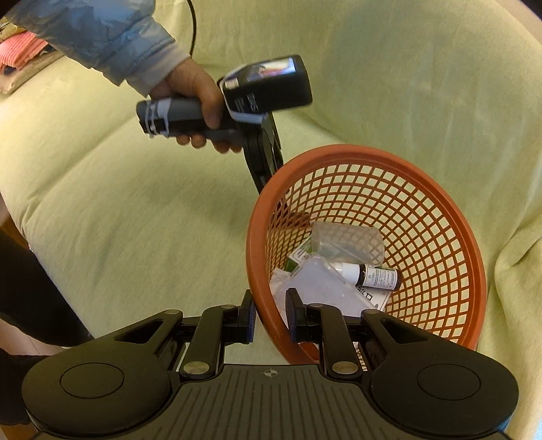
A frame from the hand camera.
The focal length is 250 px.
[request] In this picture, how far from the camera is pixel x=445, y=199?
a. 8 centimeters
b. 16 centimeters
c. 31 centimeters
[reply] b
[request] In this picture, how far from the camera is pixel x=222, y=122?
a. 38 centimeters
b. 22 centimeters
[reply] b
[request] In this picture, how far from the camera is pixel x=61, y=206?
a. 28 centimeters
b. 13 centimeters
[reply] a
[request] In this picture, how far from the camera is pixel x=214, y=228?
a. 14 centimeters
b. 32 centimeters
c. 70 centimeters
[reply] b
